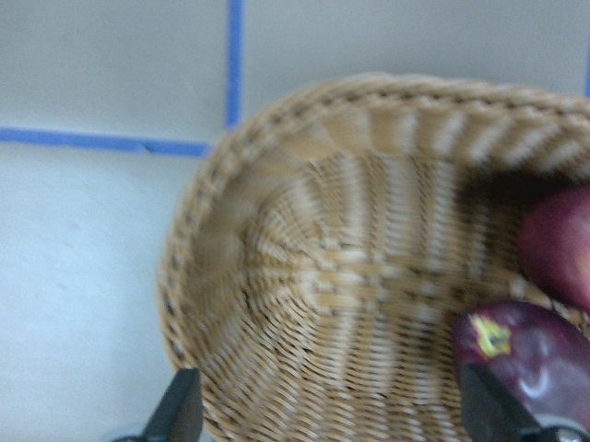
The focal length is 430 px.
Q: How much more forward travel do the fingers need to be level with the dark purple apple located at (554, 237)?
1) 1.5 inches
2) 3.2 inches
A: 2)
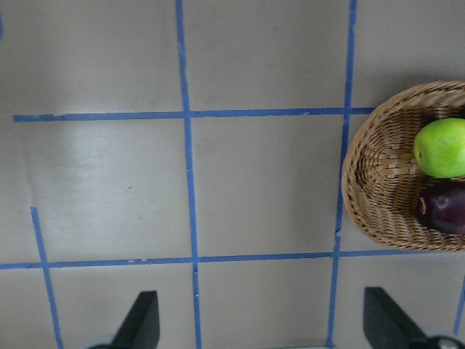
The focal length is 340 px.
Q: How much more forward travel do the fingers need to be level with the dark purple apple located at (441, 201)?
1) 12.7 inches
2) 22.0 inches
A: 1)
